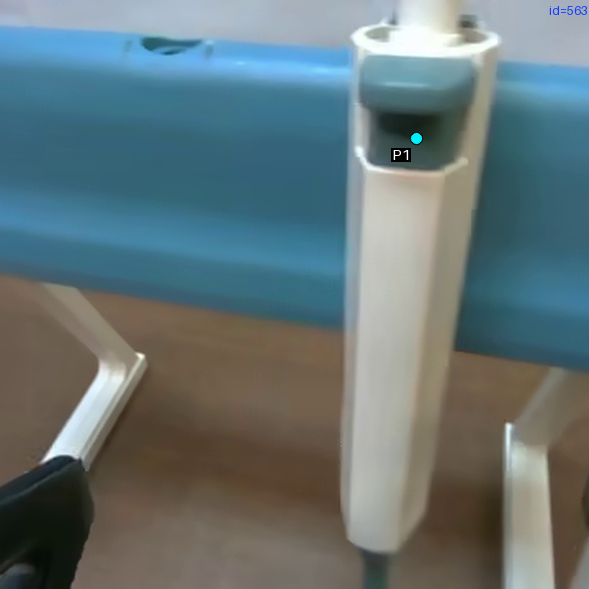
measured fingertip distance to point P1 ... 6 cm
